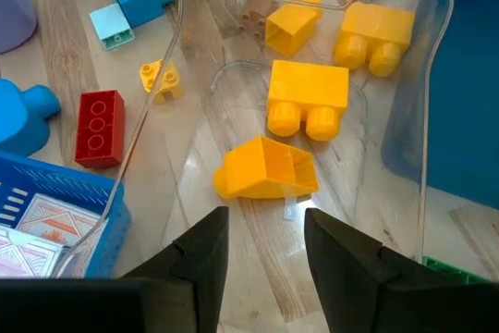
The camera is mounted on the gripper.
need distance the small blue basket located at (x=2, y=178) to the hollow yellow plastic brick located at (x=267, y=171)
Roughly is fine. 0.20 metres or so.
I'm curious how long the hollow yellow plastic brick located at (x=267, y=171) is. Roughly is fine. I make the hollow yellow plastic brick located at (x=267, y=171) about 0.07 metres.
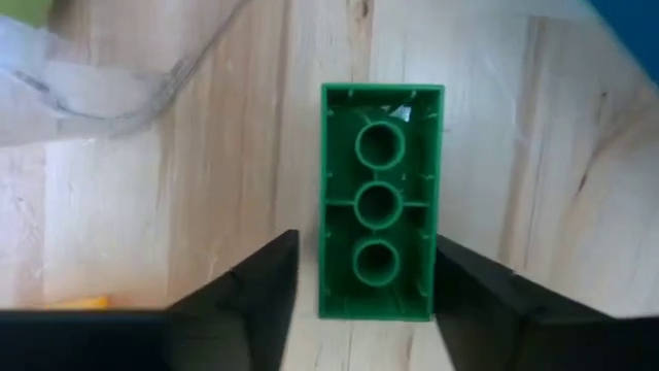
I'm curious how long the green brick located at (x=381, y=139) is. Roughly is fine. I make the green brick located at (x=381, y=139) about 0.06 metres.
